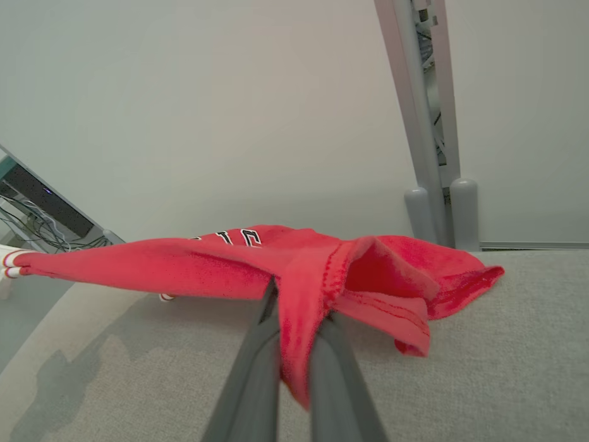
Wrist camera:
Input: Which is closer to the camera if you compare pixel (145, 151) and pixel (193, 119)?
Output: pixel (193, 119)
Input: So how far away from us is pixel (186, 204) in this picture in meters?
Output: 0.778
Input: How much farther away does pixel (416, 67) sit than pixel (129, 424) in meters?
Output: 0.105
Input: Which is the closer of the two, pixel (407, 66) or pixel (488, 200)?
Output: pixel (407, 66)
